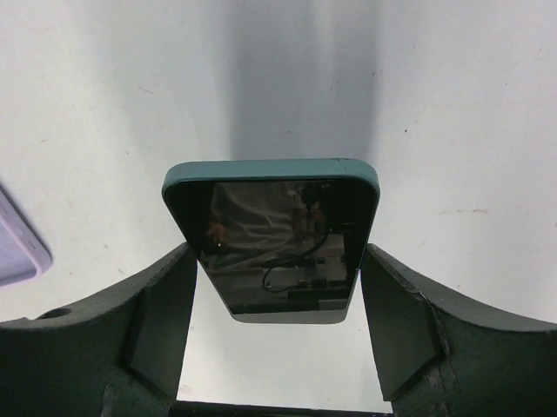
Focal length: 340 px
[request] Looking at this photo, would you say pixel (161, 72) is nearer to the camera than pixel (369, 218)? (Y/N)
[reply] N
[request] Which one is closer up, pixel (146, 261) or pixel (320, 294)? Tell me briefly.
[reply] From the camera's viewpoint, the closer of pixel (146, 261) and pixel (320, 294) is pixel (320, 294).
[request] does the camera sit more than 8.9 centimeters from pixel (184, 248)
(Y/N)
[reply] Y
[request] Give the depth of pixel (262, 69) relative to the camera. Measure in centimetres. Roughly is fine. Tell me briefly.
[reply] Looking through the camera, pixel (262, 69) is about 16 centimeters away.
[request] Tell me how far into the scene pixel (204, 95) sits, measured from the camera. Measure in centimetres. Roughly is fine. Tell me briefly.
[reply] From the lens, pixel (204, 95) is about 17 centimeters away.
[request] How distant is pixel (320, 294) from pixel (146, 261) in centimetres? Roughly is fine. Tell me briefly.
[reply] The 3D distance between pixel (146, 261) and pixel (320, 294) comes to 12 centimeters.
